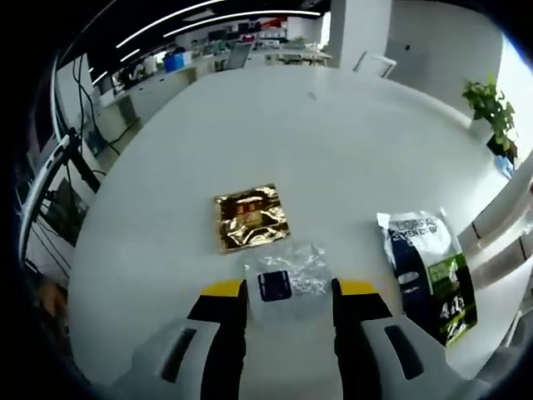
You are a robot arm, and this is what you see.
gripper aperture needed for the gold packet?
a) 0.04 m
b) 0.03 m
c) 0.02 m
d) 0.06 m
d
